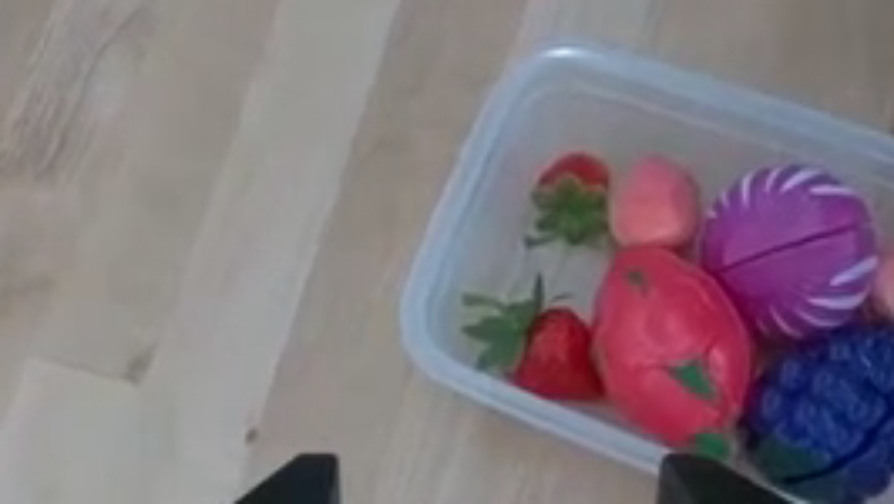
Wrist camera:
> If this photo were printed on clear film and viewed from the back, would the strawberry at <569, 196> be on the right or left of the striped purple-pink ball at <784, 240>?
right
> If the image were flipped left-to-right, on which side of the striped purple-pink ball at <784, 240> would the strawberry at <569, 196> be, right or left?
right
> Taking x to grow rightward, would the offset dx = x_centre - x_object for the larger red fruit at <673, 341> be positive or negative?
negative
